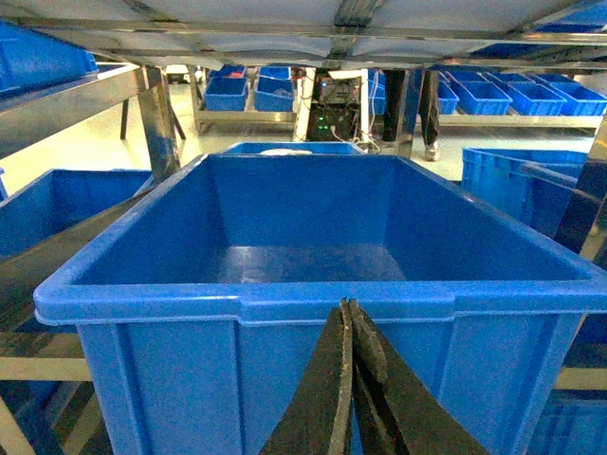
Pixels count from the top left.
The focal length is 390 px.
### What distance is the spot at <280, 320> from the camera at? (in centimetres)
Estimated at 20.5 centimetres.

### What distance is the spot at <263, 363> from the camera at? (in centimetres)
Estimated at 22.6 centimetres.

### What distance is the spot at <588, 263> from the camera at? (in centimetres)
Estimated at 25.9 centimetres.

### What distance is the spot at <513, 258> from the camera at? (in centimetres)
Estimated at 32.4 centimetres.

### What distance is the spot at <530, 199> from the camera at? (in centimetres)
Estimated at 66.1 centimetres.

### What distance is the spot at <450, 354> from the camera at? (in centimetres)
Estimated at 23.7 centimetres.

